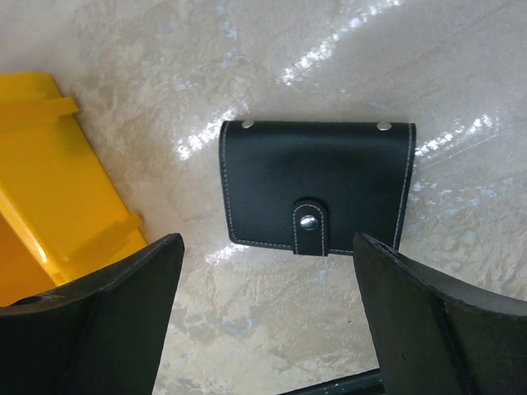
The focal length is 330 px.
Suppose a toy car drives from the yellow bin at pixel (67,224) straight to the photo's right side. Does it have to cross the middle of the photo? Yes
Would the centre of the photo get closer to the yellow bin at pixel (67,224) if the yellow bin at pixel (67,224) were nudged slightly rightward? Yes
